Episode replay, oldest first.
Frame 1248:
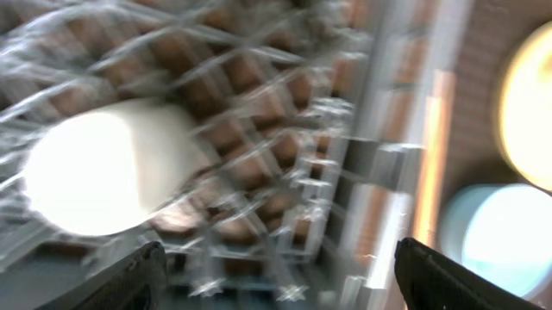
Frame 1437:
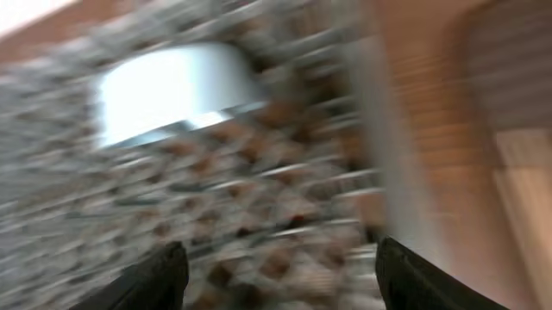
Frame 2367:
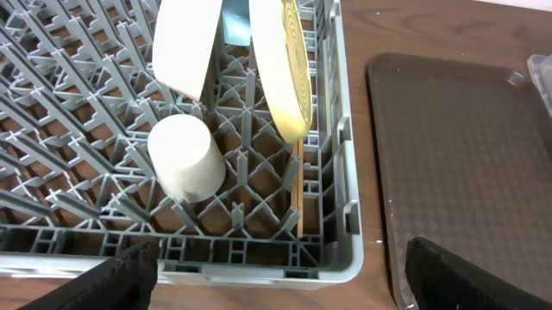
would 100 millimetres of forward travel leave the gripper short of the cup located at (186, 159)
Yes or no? yes
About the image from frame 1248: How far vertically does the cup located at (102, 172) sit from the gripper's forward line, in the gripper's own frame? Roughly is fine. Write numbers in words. ten millimetres up
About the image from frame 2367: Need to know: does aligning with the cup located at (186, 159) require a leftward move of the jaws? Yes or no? yes
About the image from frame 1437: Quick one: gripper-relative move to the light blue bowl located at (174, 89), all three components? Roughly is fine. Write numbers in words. seventy-seven millimetres left / twenty-five millimetres up / one hundred thirty-six millimetres forward
